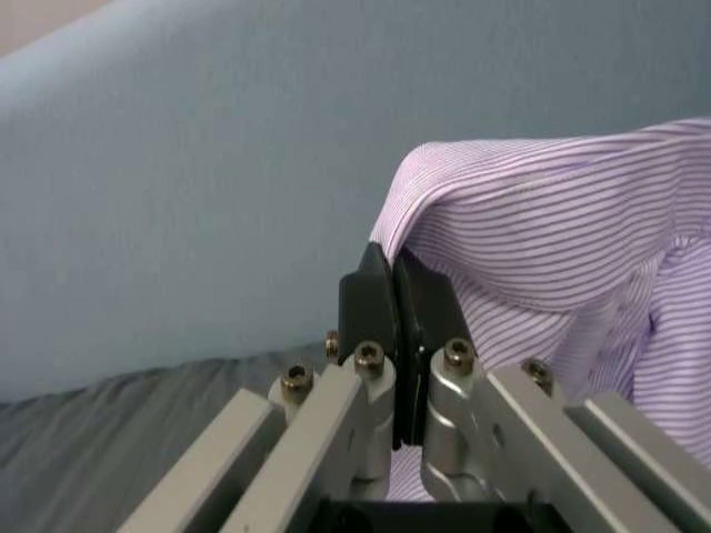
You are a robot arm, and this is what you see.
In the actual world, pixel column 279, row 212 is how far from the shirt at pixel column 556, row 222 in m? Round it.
0.37 m.
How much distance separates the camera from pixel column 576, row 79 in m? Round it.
0.35 m.
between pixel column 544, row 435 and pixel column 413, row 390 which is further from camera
Pixel column 413, row 390.
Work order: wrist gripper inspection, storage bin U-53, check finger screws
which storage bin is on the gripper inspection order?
U-53
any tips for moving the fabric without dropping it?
keep the jaws closed and lift slowly
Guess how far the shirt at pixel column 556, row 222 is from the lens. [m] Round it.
0.12 m.
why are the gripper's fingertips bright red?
they aren't, they're black
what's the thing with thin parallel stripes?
a piece of cloth, maybe a shirt
